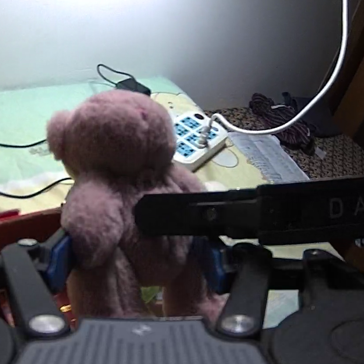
What distance separates the pink teddy bear at [121, 191] from the camera in metres? Digits only.
0.145
What distance separates the open notebook at [270, 156] from the camera in metres? Digits only.
0.935
What distance separates the spot at [161, 65] from the camera in metres? Digits only.
0.800
